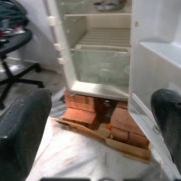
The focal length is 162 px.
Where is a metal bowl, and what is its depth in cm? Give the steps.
Position in the image: (109, 3)
Endpoints: (96, 6), (126, 1)
Span in pixels = √((126 - 96)² + (6 - 1)²) = 30 px
Actual span ≈ 13.7 cm
Depth = focal length · actual span / span in pixels = 162 · 13.7 / 30 = 74.0 cm
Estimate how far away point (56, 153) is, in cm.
91.5
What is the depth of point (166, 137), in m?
0.09
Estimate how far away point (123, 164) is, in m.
0.84
